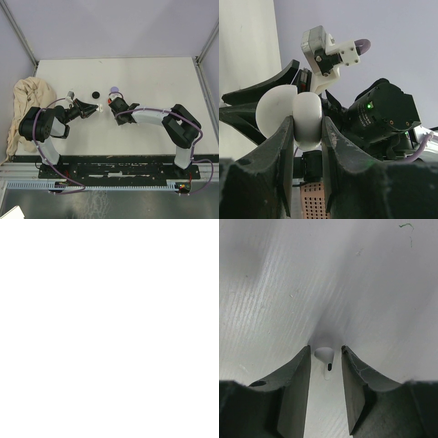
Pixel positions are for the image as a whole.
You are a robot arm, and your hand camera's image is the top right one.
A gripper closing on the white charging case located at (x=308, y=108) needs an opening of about 2 centimetres.
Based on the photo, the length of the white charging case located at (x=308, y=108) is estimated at 4 centimetres.
